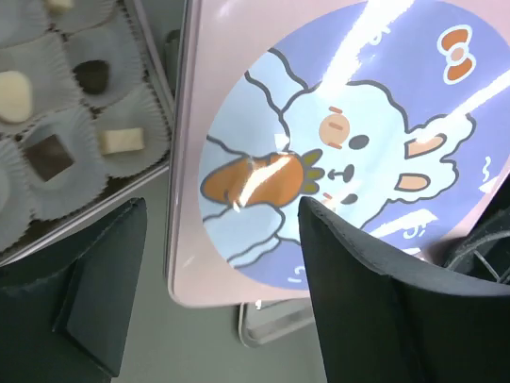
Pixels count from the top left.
What's the sideways correction so the jaws line up with the lid at <346, 130>?
I'd say 5.6 centimeters to the right.
In this image, is the chocolate at <7, 94> less than 8.1 centimeters from the tips of the fingers? Answer yes or no.
No
How much does the wrist need to advance for the fingertips to be even with the lid at <346, 130>?
Still 3.5 centimeters.
